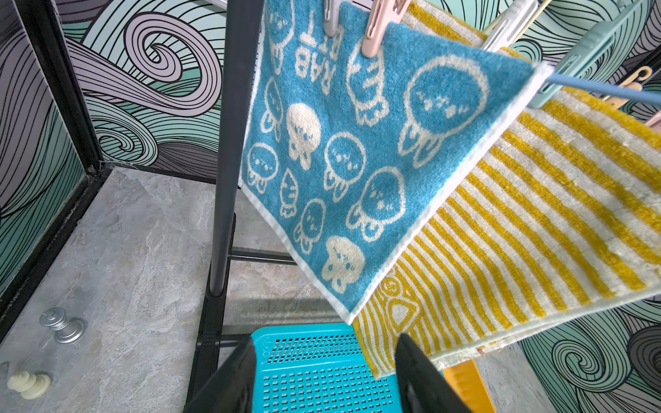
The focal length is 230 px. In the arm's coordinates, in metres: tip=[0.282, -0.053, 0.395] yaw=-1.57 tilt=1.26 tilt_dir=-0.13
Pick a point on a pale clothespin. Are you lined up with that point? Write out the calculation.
Pale clothespin: at (517, 14)
Where the gripper would land if lowered straight down: below the image
Gap right in the image: about 0.076 m
Gap up in the image: about 0.140 m
Image right, in the arm's axes = (cos(yaw), sin(yaw)) = (cos(-1.57), sin(-1.57)) = (0.001, -1.000)
Image up, in the arm's axes = (-sin(yaw), cos(yaw)) = (1.000, 0.001)
Move = gap right * image right + gap up * image up = 0.076 * (0.001, -1.000) + 0.140 * (1.000, 0.001) = (0.140, -0.076) m
Target = tip + move = (0.282, -0.053) + (0.140, -0.076) = (0.422, -0.129) m
Distance to move = sqrt(0.140^2 + (-0.076)^2) = 0.159 m
Lined up (within 0.02 m)? 0.159 >= 0.02, so no
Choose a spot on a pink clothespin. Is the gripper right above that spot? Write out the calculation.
Pink clothespin: at (382, 14)
Where the gripper would land if lowered straight down: below the image
Gap right in the image: about 0.009 m
Gap up in the image: about 0.171 m
Image right, in the arm's axes = (cos(yaw), sin(yaw)) = (cos(-1.57), sin(-1.57)) = (0.001, -1.000)
Image up, in the arm's axes = (-sin(yaw), cos(yaw)) = (1.000, 0.001)
Move = gap right * image right + gap up * image up = 0.009 * (0.001, -1.000) + 0.171 * (1.000, 0.001) = (0.171, -0.009) m
Target = tip + move = (0.282, -0.053) + (0.171, -0.009) = (0.453, -0.062) m
Distance to move = sqrt(0.171^2 + (-0.009)^2) = 0.171 m
Lined up (within 0.02 m)? 0.171 >= 0.02, so no
